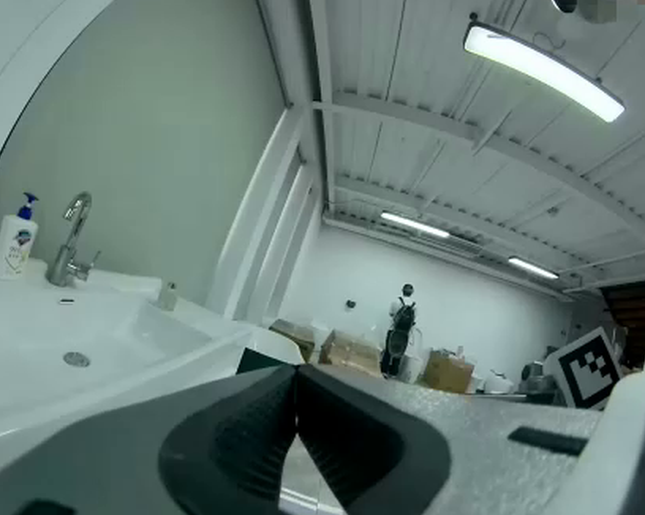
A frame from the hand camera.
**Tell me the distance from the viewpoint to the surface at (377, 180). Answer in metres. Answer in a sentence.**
Measured from the camera, the surface at (377, 180) is 3.742 metres away.

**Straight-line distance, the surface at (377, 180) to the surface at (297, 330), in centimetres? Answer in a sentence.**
The real-world distance between the surface at (377, 180) and the surface at (297, 330) is approximately 260.5 centimetres.

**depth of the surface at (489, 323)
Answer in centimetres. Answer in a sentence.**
The z-distance from the camera to the surface at (489, 323) is 470.1 centimetres.

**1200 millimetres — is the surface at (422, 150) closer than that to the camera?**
Nope.

